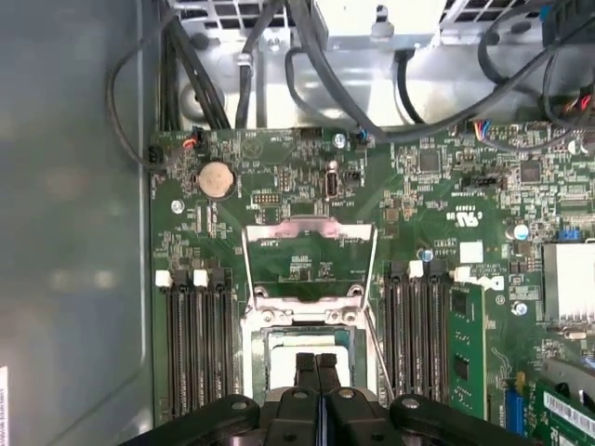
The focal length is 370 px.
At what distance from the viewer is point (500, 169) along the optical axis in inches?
8.27

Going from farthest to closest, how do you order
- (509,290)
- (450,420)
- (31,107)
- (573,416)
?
(509,290) → (573,416) → (31,107) → (450,420)

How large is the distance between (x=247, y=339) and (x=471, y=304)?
12.1 cm

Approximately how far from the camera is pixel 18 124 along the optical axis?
0.382 ft

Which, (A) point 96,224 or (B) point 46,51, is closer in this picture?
(B) point 46,51

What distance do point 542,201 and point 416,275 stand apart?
0.090 m

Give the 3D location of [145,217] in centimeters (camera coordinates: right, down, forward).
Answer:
(-8.6, -0.5, 21.1)

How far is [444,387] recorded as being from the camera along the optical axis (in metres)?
0.205

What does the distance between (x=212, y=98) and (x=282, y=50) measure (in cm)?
5.3

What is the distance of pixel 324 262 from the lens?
21.2 cm

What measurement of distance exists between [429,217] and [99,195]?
6.79 inches

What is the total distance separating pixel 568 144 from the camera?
0.211 meters

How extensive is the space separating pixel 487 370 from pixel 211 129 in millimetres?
215

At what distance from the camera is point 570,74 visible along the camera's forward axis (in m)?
0.219

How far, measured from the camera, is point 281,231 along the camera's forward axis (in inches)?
8.24

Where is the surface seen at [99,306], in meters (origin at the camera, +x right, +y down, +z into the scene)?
(-0.088, 0.035, 0.164)

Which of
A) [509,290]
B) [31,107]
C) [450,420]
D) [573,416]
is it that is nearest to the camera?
[450,420]

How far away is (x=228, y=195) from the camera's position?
0.695 ft

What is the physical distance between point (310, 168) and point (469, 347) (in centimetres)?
12.7

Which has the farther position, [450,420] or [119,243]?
[119,243]

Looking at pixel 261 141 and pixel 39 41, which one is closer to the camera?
pixel 39 41

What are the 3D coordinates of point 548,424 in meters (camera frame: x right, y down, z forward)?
(0.123, 0.096, 0.178)

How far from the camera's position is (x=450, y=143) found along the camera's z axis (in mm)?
212
